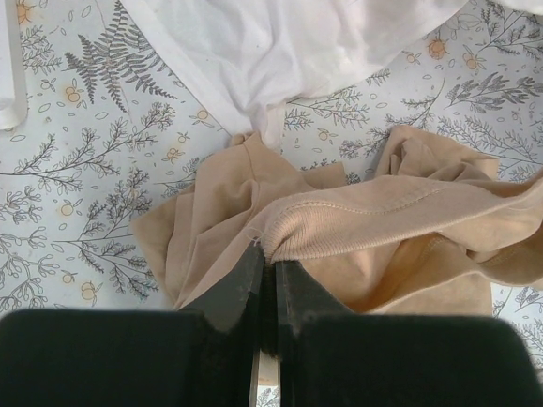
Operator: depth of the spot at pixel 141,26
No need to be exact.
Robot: The spot at pixel 141,26 is at a depth of 31cm.
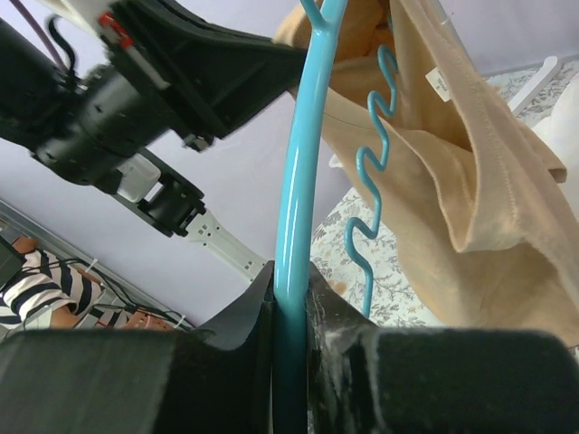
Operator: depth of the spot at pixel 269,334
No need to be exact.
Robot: The spot at pixel 269,334 is at a depth of 9cm.
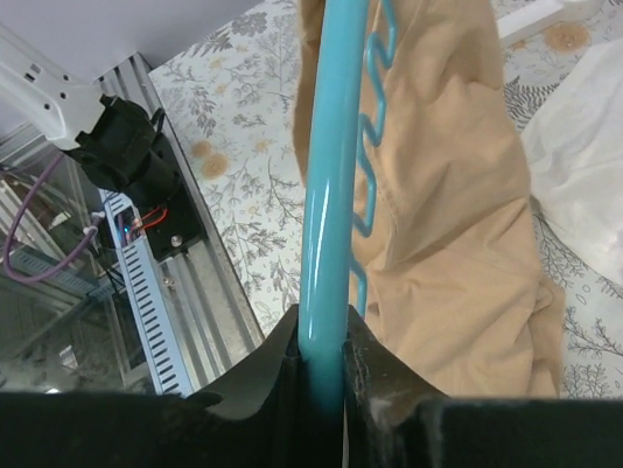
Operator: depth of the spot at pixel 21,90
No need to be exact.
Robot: The spot at pixel 21,90 is at a depth of 41cm.
